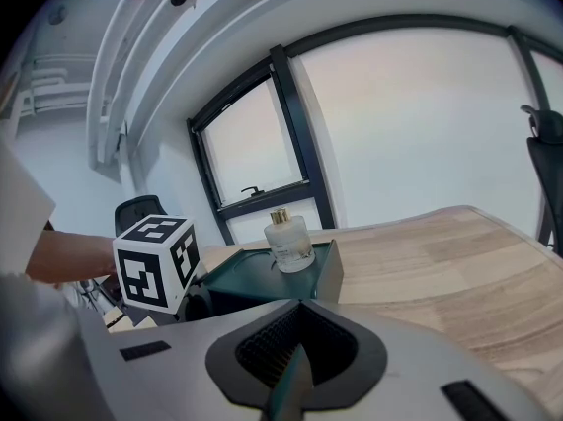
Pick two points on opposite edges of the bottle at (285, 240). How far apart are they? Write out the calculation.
Actual span ≈ 5.8 cm
Edges: (270, 246), (307, 233)
Apparent span = √((307 − 270)² + (246 − 233)²) = 39 px
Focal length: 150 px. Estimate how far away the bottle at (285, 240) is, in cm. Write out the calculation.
Distance from the camera = focal length × actual span / apparent span = 150 × 5.8 / 39 = 22.3 cm
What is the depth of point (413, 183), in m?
0.670
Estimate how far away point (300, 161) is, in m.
0.751
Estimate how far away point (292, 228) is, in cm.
21.0
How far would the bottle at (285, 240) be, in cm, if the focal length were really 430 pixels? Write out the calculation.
Distance from the camera = focal length × actual span / apparent span = 430 × 5.8 / 39 = 63.9 cm
